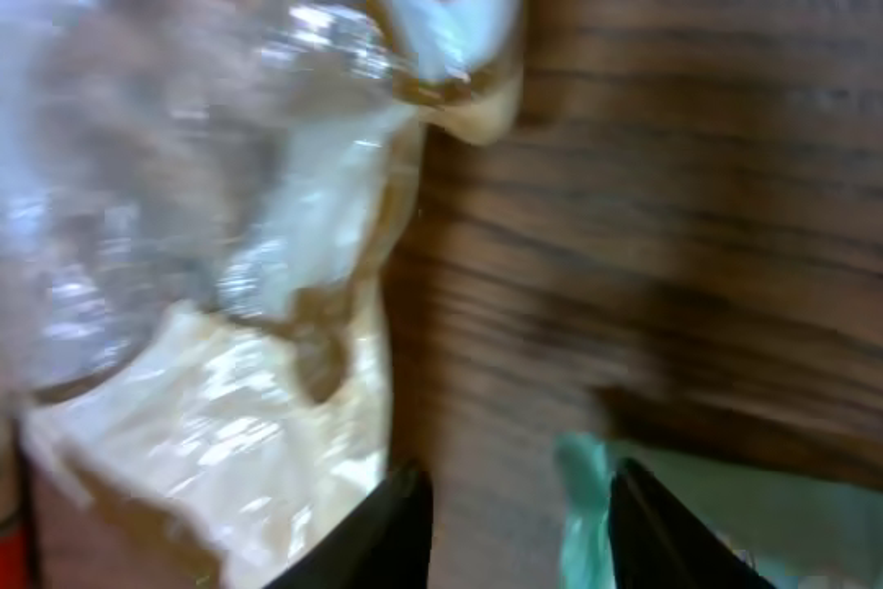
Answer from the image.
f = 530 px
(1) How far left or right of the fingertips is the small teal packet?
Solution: 6.1 cm to the right
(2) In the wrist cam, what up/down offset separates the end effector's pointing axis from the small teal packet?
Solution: 1.6 cm down
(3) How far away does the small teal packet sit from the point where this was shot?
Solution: 10.5 cm
